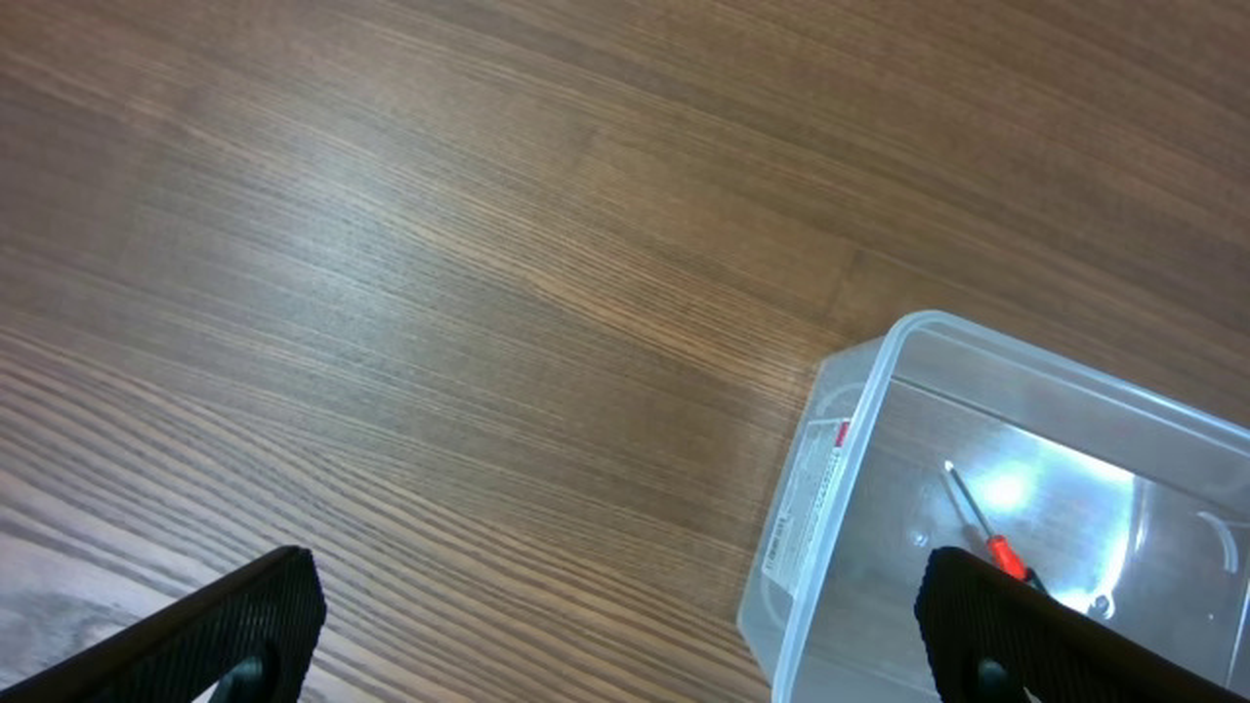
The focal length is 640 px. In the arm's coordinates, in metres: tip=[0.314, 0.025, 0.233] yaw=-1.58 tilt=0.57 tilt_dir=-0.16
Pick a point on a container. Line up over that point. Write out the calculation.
Container: at (1104, 469)
Spot straight below the gripper: (580, 464)
Error right in the picture: about 0.309 m
Error up in the picture: about -0.003 m
Picture right, in the arm's axes = (cos(yaw), sin(yaw)) = (cos(-1.58), sin(-1.58)) = (-0.009, -1.000)
Picture up, in the arm's axes = (-sin(yaw), cos(yaw)) = (1.000, -0.009)
Move = error right * picture right + error up * picture up = 0.309 * (-0.009, -1.000) + (-0.003) * (1.000, -0.009) = (-0.006, -0.309) m
Goal = tip + move = (0.314, 0.025) + (-0.006, -0.309) = (0.308, -0.284) m
Distance to move = sqrt((-0.006)^2 + (-0.309)^2) = 0.309 m
Already lined up (within 0.02 m)? 0.309 >= 0.02, so no
